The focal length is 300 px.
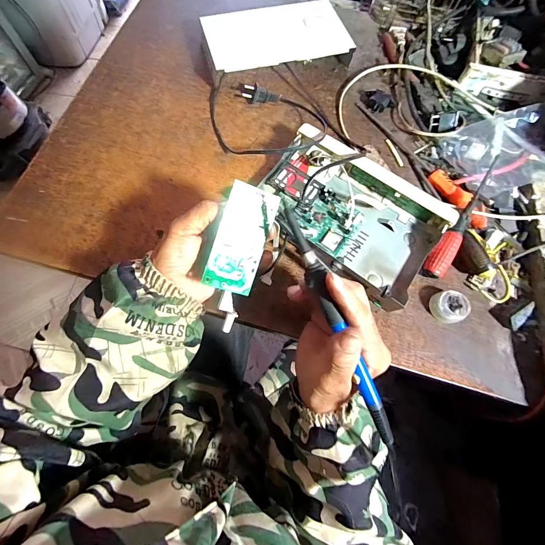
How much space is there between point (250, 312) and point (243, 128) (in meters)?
0.270

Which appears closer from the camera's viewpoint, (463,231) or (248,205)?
(248,205)

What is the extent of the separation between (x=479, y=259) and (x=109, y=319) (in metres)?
0.401

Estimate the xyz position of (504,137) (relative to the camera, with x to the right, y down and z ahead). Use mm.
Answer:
(322, -194, 446)

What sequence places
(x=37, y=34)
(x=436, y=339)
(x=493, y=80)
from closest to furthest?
(x=436, y=339)
(x=493, y=80)
(x=37, y=34)

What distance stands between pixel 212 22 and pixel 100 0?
1.798 meters

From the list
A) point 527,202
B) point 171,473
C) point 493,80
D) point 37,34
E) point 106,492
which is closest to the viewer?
point 106,492

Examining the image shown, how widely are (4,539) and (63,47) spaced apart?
6.798 feet

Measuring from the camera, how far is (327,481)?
1.009 feet

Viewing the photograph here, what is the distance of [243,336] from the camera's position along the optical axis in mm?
683

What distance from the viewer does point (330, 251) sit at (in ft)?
1.232

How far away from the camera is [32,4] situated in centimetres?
119.6

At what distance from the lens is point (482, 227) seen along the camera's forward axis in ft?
1.308

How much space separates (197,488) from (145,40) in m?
0.643

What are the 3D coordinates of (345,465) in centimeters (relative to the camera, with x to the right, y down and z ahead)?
(6.0, 16.6, 29.8)

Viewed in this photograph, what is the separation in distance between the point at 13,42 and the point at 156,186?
1.800m

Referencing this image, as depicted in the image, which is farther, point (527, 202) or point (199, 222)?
point (527, 202)

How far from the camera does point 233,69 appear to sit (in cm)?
41.9

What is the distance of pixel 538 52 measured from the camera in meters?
0.492

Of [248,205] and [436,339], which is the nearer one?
[248,205]

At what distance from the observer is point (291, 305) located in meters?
0.363

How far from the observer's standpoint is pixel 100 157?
386 millimetres

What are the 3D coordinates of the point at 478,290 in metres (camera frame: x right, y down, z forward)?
(0.239, 0.017, 0.393)
